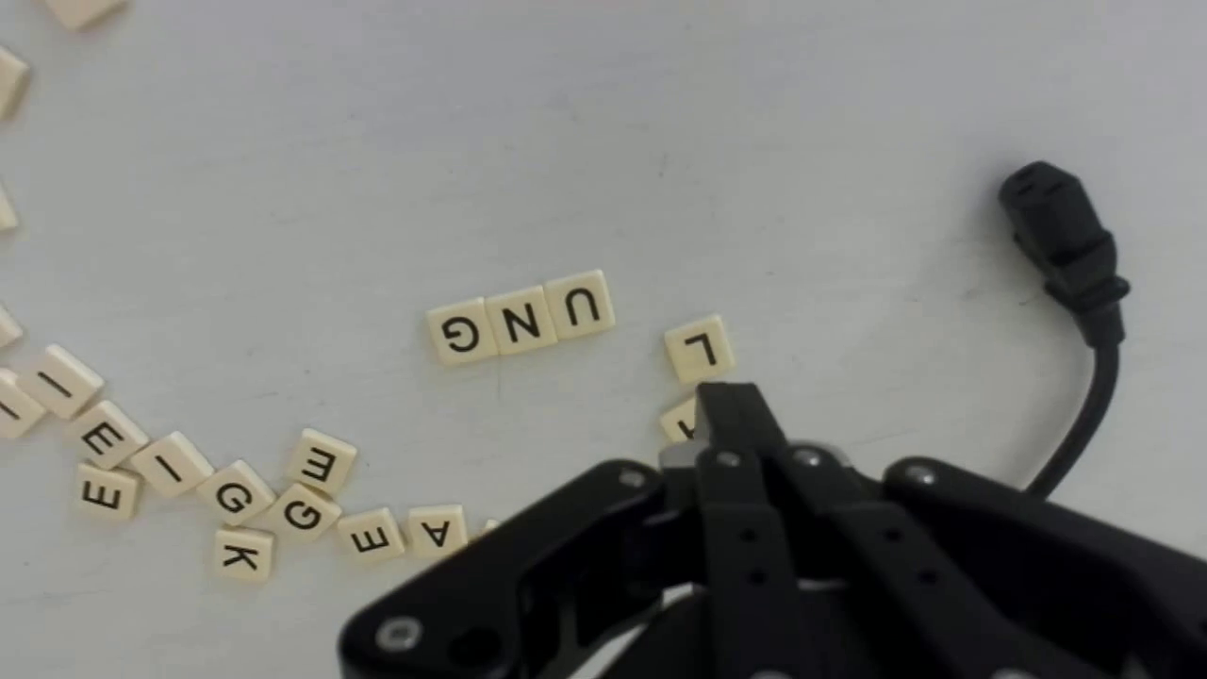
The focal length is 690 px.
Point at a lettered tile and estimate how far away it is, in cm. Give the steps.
Pixel: (517, 309)
Endpoints: (492, 328), (549, 314)
Apparent size = sqrt((549 - 492)^2 + (328 - 314)^2) = 59 px
True size: about 1.8 cm
Depth = focal length * true size / apparent size = 690 * 1.8 / 59 = 21.1 cm
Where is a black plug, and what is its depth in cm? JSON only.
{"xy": [1062, 237], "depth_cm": 18.8}
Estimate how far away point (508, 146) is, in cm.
19.7
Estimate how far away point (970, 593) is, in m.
0.085
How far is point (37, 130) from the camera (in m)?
0.191
